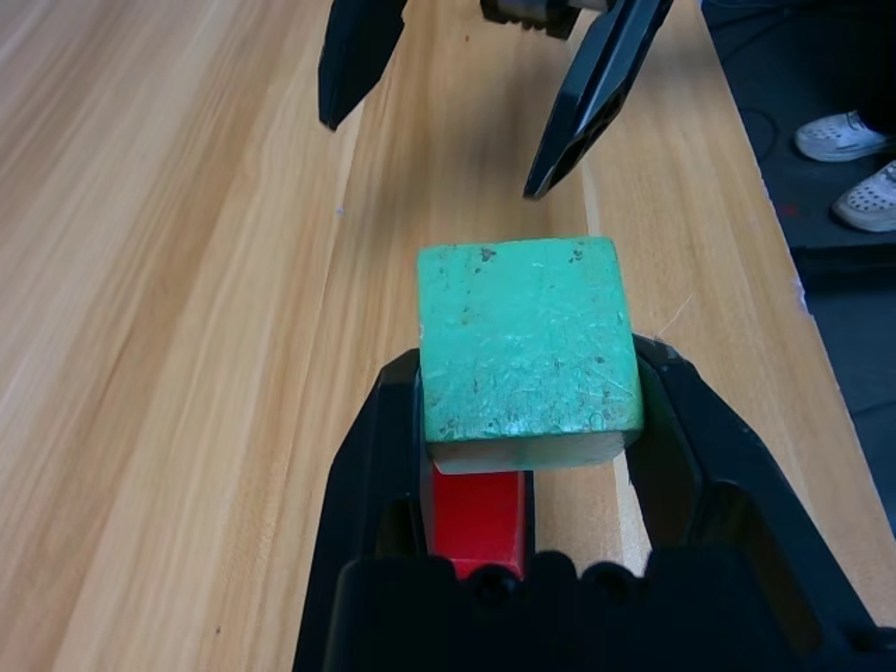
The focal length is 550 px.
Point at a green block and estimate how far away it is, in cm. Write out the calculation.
Pixel: (529, 364)
Opposite edges: (420, 361), (632, 348)
Apparent size = sqrt((632 - 420)^2 + (361 - 348)^2) = 212 px
True size ≈ 3.9 cm
Depth = focal length * true size / apparent size = 550 * 3.9 / 212 = 10.1 cm
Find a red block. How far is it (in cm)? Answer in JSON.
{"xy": [480, 507], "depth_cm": 18.1}
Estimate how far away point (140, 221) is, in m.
0.345
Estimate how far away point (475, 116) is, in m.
0.349
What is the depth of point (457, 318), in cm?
10.5
